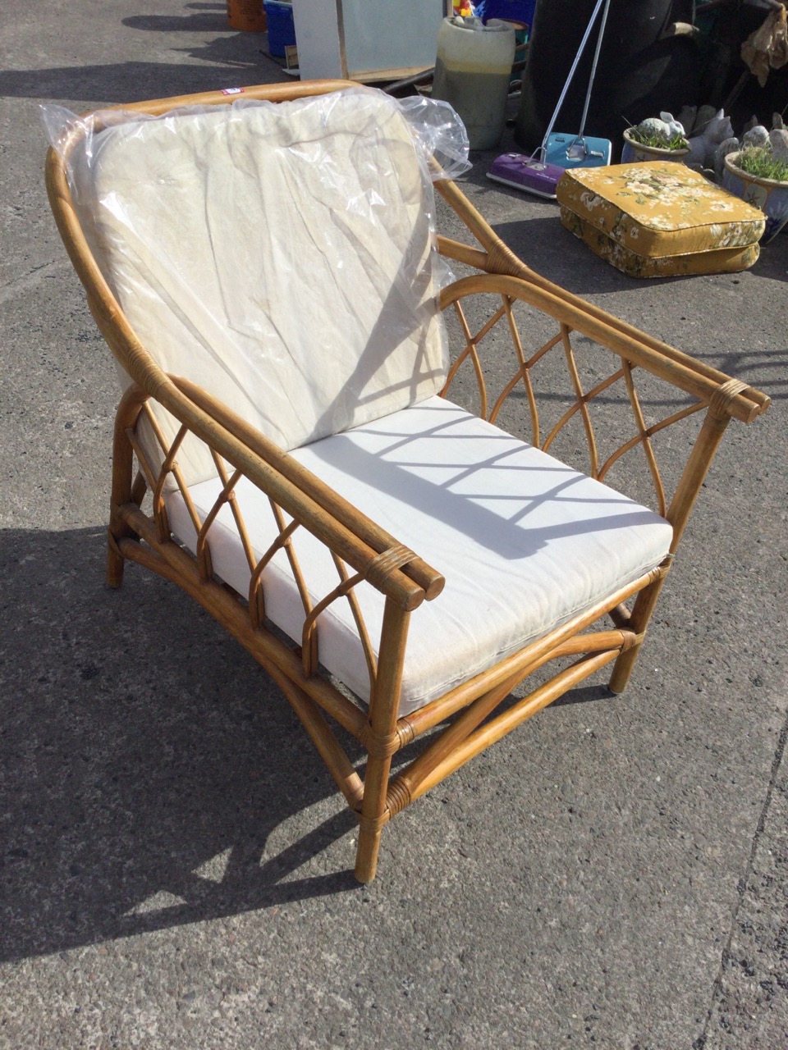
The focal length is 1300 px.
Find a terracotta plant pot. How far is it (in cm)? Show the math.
Position in the image: (648, 151)
Endpoints: (622, 149), (685, 156)
Apparent size = sqrt((685 - 622)**2 + (156 - 149)**2) = 63 px
Actual size ~ 17.0 cm
Depth = focal length * actual size / apparent size = 1300 * 17.0 / 63 = 350.8 cm
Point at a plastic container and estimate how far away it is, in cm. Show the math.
Position in the image: (475, 75)
Endpoints: (469, 18), (483, 148)
Apparent size = sqrt((483 - 469)**2 + (148 - 18)**2) = 131 px
Actual size ~ 37.1 cm
Depth = focal length * actual size / apparent size = 1300 * 37.1 / 131 = 368.2 cm
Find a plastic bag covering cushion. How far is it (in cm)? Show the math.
Position in the image: (276, 255)
Endpoints: (48, 116), (446, 368)
Apparent size = sqrt((446 - 48)**2 + (368 - 116)**2) = 471 px
Actual size ~ 71.4 cm
Depth = focal length * actual size / apparent size = 1300 * 71.4 / 471 = 197.1 cm
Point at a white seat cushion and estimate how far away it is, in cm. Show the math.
Position in the image: (457, 527)
Endpoints: (171, 527), (667, 544)
Apparent size = sqrt((667 - 171)**2 + (544 - 527)**2) = 496 px
Actual size ~ 70.8 cm
Depth = focal length * actual size / apparent size = 1300 * 70.8 / 496 = 185.6 cm
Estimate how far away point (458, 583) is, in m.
1.774
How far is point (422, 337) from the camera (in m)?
2.122
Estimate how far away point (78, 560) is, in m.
2.207
